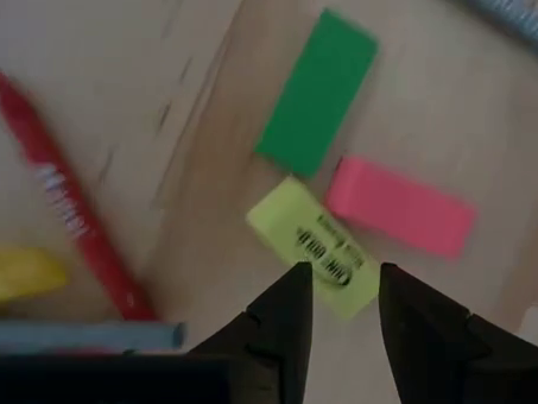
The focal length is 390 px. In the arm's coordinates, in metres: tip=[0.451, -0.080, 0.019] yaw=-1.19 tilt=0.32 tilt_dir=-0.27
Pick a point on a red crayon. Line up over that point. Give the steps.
Red crayon: at (64, 216)
Going straight down, the gripper lands at: (334, 270)
Offset right in the image ≈ -0.081 m
Offset up in the image ≈ 0.019 m
Image right, in the arm's axes = (cos(yaw), sin(yaw)) = (cos(-1.19), sin(-1.19)) = (0.372, -0.928)
Image up, in the arm's axes = (-sin(yaw), cos(yaw)) = (0.928, 0.372)
Move = offset right * image right + offset up * image up = -0.081 * (0.372, -0.928) + 0.019 * (0.928, 0.372) = (-0.012, 0.082) m
New position = tip + move = (0.451, -0.080) + (-0.012, 0.082) = (0.439, 0.002) m
Length of the move = sqrt((-0.012)^2 + 0.082^2) = 0.083 m
Lined up to begin with (within 0.02 m)? 0.083 >= 0.02, so no
